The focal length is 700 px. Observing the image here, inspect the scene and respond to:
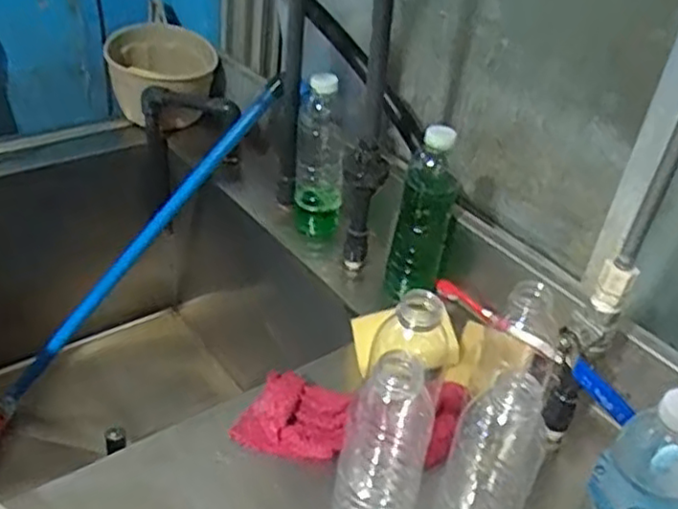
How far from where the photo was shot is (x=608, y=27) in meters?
0.722

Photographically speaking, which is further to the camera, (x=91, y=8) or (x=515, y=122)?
(x=91, y=8)

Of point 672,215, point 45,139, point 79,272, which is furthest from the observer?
point 79,272

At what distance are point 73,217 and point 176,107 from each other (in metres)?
0.254

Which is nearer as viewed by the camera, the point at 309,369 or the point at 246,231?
the point at 309,369

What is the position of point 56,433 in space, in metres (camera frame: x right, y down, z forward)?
(-0.448, 0.285, 1.109)

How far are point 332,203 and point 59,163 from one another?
0.462m

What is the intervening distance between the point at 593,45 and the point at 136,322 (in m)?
0.868

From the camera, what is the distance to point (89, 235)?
1.173 meters

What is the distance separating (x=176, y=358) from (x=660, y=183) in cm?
89.0

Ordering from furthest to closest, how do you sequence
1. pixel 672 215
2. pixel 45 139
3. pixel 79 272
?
pixel 79 272 > pixel 45 139 > pixel 672 215

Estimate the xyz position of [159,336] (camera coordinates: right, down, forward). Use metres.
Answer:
(-0.308, 0.140, 1.201)

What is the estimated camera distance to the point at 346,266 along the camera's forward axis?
86.3 cm

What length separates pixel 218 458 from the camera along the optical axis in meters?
0.621

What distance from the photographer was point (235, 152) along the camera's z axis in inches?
41.48

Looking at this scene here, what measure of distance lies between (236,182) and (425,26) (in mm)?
352

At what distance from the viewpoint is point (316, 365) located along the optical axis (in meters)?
0.724

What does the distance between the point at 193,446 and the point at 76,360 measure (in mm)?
600

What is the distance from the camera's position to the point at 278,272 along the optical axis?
1.263 m

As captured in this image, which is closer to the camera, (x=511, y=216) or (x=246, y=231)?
(x=511, y=216)

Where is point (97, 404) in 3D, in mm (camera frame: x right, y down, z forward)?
(-394, 244, 1141)

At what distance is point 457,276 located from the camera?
821 millimetres

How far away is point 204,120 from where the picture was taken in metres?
1.115
